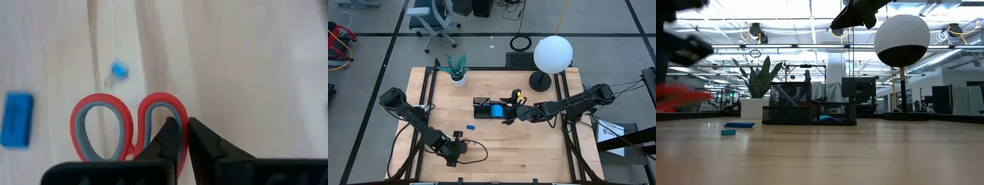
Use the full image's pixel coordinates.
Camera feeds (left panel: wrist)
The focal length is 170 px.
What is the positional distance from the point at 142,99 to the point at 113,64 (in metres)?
0.044

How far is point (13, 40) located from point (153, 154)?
0.196m

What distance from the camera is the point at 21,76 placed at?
16.0cm

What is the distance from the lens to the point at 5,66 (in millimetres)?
161

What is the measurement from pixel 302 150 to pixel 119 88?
18.1 centimetres

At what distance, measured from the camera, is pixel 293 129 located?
6.08 inches

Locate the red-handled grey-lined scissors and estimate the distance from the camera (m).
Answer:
(128, 126), 0.108 m

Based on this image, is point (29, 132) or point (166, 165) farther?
point (29, 132)

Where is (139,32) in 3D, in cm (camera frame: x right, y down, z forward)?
(-2.6, -6.2, 16.6)

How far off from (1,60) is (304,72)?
29.9 cm

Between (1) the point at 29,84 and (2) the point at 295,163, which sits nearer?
(2) the point at 295,163

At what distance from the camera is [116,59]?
0.532ft

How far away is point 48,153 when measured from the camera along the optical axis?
0.151 meters

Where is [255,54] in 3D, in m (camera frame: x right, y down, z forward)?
(0.090, -0.039, 0.164)

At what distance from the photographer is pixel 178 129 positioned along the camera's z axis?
0.089 meters

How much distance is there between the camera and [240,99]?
0.518 ft

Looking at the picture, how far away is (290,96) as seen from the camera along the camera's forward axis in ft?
0.520
